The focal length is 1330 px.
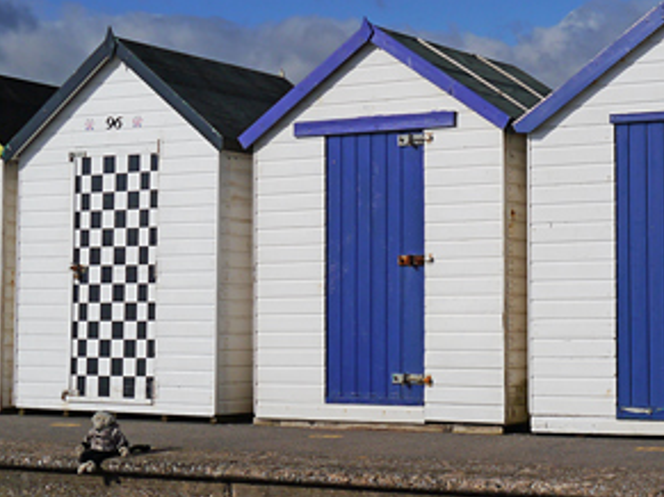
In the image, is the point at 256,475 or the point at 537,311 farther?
the point at 537,311

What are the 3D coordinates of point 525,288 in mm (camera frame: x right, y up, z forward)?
(1672, -348, 11444)

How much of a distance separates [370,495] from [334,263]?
5.16 meters

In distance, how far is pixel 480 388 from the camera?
1122 centimetres

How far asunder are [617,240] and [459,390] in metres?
1.88

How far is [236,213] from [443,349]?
2.64 m

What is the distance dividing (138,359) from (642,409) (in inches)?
196

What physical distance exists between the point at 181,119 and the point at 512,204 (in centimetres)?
345

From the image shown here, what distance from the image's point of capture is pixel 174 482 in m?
7.68

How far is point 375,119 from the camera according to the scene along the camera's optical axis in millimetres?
11857

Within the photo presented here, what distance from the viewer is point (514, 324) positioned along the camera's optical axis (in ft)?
37.1

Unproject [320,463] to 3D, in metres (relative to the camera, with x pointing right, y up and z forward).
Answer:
(-0.06, -1.17, 7.35)

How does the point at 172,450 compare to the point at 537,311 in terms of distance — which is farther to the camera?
the point at 537,311

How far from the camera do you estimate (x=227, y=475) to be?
7449 millimetres

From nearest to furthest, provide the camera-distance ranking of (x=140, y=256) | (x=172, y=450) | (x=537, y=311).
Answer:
(x=172, y=450), (x=537, y=311), (x=140, y=256)

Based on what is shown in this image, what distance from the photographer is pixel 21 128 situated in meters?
14.1

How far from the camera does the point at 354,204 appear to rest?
1198cm

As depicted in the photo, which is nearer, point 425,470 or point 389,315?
point 425,470

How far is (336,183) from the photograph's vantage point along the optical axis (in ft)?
39.6

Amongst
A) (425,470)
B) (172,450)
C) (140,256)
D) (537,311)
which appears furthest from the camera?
(140,256)

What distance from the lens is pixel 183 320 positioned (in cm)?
1273

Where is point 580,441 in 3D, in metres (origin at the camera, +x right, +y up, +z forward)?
(1.95, -1.52, 10.40)

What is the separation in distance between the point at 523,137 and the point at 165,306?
149 inches
